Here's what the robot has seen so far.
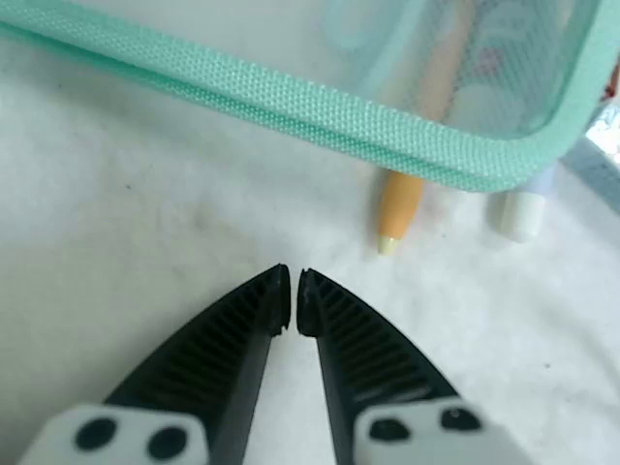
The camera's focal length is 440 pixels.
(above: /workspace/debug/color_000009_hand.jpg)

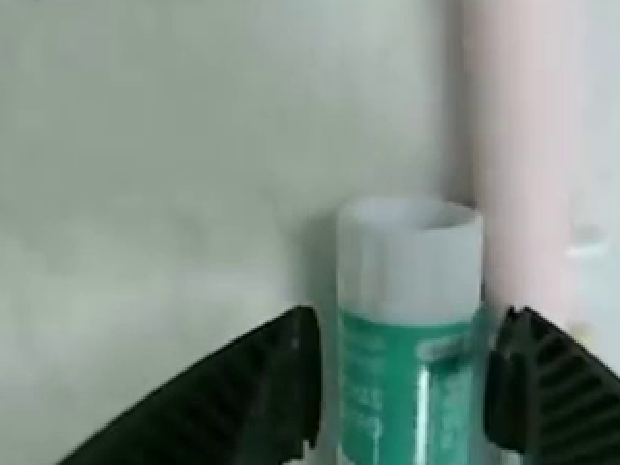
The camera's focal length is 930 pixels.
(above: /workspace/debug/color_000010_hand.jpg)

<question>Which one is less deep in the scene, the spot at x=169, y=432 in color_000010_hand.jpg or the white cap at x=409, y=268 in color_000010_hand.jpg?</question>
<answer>The spot at x=169, y=432 in color_000010_hand.jpg</answer>
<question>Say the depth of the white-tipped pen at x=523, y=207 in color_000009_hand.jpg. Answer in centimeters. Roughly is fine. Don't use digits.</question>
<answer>Fourteen centimetres</answer>
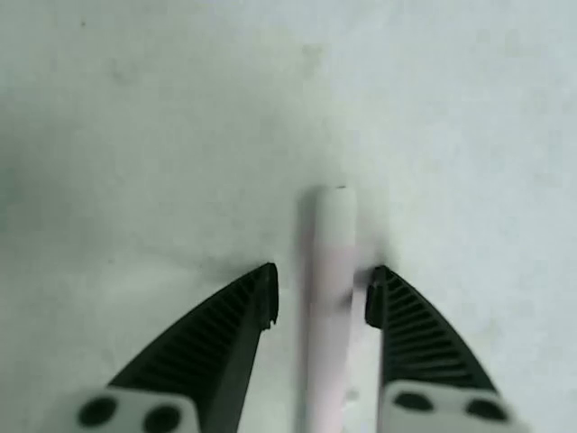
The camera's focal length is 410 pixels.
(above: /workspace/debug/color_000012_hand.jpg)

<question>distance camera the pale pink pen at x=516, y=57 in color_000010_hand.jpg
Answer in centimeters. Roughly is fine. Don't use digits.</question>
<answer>Sixteen centimetres</answer>
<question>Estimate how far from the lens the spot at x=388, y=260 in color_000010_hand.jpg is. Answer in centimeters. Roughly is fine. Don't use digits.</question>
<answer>Fourteen centimetres</answer>
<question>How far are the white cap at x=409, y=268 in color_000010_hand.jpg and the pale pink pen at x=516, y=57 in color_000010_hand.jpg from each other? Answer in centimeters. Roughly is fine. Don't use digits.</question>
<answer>Five centimetres</answer>
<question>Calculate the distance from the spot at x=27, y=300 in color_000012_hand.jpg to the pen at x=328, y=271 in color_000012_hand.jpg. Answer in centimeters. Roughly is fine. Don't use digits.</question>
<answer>Thirteen centimetres</answer>
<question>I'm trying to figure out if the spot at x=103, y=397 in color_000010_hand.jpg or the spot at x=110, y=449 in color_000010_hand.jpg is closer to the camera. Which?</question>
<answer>The spot at x=110, y=449 in color_000010_hand.jpg</answer>
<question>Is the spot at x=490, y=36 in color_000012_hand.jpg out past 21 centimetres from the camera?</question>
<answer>Nope</answer>
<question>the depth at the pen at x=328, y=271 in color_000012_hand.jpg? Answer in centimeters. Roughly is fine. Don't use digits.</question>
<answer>Sixteen centimetres</answer>
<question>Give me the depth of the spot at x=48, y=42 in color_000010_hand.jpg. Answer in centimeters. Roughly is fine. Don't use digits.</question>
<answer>Seventeen centimetres</answer>
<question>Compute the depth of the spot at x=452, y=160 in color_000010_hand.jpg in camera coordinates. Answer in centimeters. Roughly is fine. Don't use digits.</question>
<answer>Seventeen centimetres</answer>
